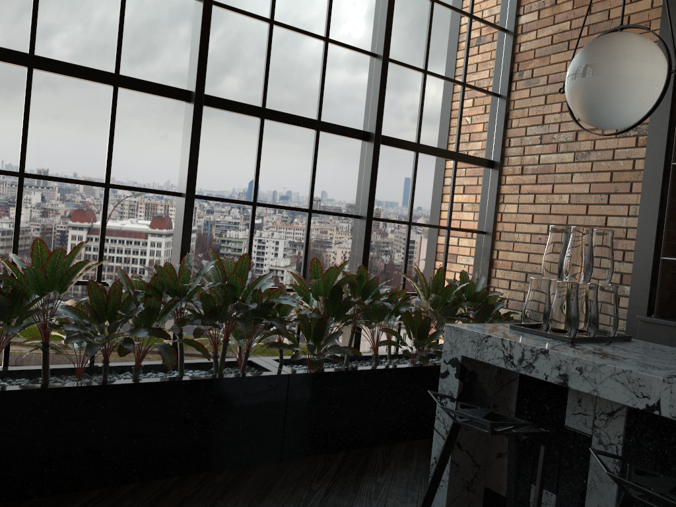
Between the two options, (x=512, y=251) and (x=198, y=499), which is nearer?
(x=198, y=499)

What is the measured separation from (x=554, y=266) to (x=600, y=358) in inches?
20.0

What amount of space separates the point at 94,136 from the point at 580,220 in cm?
306

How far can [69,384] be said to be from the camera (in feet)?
8.08

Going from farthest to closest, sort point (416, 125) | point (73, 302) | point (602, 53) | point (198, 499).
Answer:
point (416, 125) > point (73, 302) > point (198, 499) > point (602, 53)

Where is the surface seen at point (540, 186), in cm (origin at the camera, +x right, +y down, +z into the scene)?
(147, -48, 423)

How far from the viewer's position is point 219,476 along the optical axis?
110 inches

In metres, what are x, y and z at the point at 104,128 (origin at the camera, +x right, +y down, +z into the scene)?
(-1.19, -0.64, 2.98)

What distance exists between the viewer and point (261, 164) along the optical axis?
11.4ft

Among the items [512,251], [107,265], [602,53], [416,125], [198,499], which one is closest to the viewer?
[602,53]

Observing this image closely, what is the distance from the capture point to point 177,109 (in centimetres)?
318

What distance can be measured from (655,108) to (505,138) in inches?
102

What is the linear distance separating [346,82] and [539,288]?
2109mm

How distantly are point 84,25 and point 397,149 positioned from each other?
2.07 m

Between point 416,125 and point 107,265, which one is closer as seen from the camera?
point 107,265

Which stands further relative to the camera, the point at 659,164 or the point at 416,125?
the point at 416,125

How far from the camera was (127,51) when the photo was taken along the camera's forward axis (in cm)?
301

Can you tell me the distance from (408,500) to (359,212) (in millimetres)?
1862

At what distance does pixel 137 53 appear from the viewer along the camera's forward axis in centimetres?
304

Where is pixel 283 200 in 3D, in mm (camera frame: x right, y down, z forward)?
(-333, -325, 3585)

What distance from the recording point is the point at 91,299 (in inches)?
99.5

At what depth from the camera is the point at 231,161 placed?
3375 millimetres

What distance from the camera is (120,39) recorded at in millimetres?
2974
